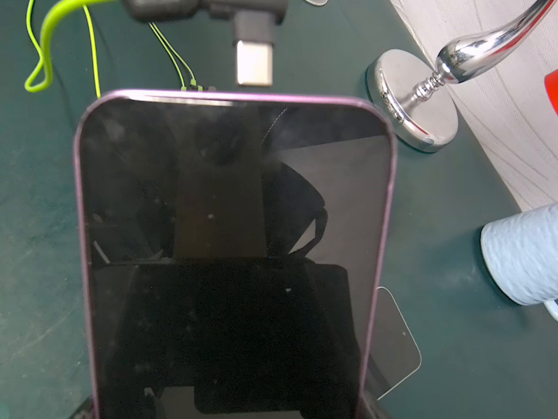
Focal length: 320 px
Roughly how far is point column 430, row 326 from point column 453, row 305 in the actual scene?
52 millimeters
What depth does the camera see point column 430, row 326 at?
357 millimeters
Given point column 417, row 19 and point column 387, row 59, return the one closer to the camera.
Point column 387, row 59
